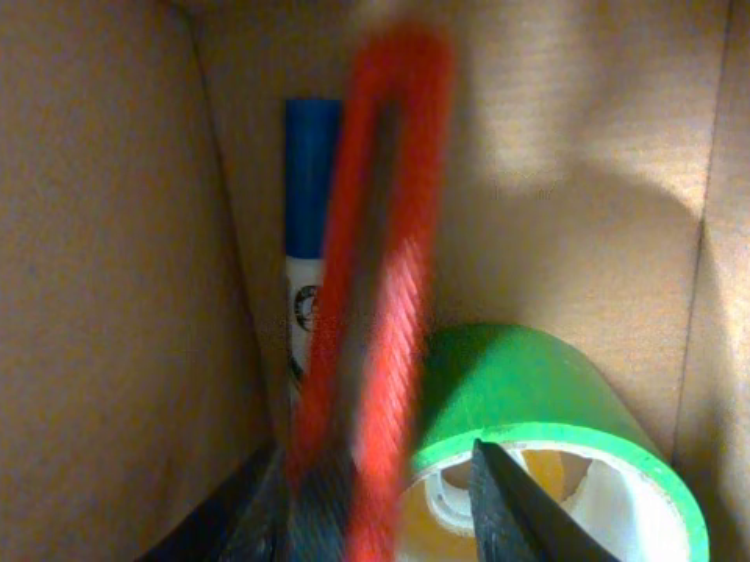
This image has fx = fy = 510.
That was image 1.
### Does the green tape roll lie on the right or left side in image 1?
right

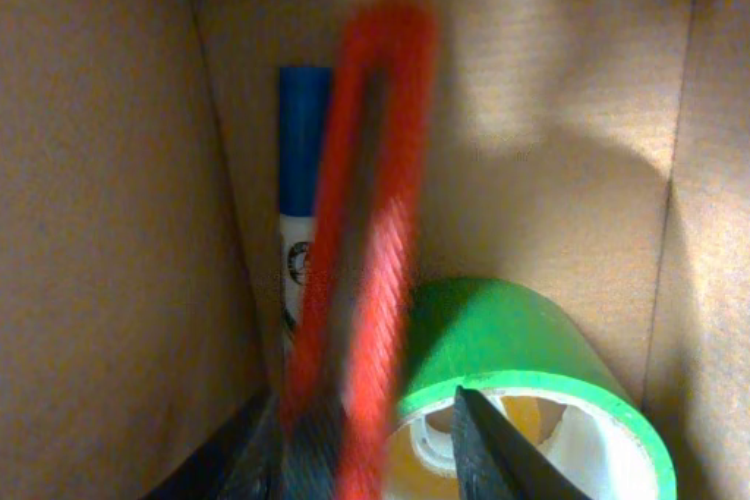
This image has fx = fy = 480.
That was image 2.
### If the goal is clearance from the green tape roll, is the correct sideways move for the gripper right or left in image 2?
left

